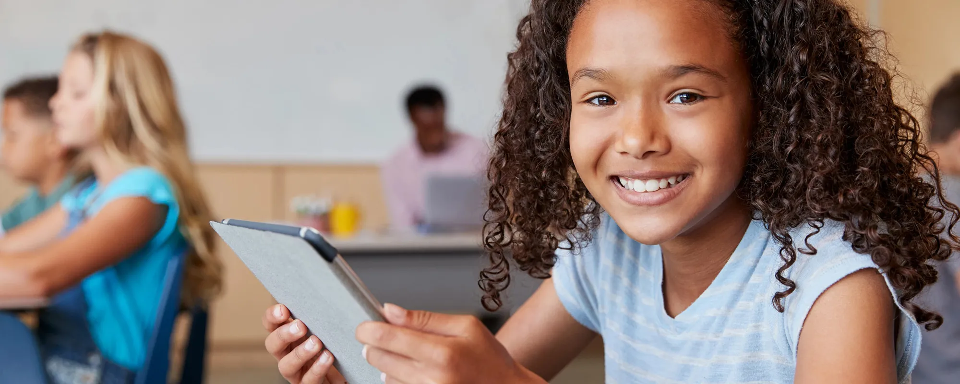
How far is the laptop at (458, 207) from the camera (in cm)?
352.1
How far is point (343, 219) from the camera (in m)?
3.648
